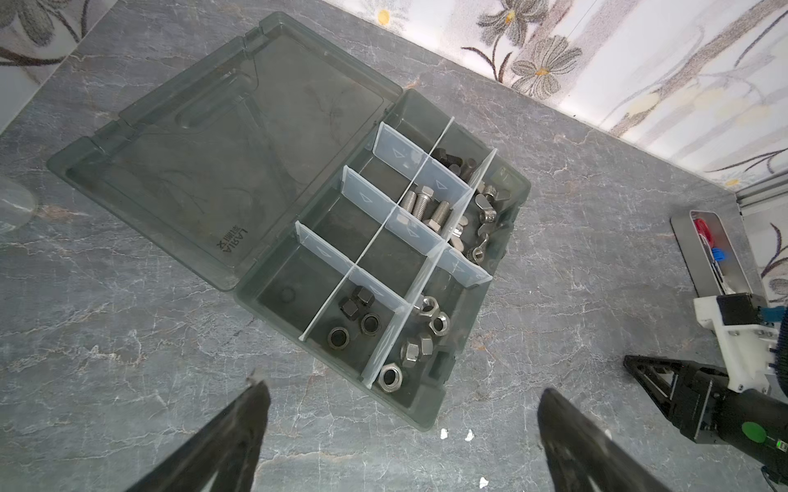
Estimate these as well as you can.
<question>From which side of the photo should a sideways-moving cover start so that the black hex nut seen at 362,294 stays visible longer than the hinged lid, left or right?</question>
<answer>Left</answer>
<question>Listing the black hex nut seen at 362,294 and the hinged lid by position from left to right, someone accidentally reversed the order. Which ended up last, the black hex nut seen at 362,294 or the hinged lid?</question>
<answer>The hinged lid</answer>
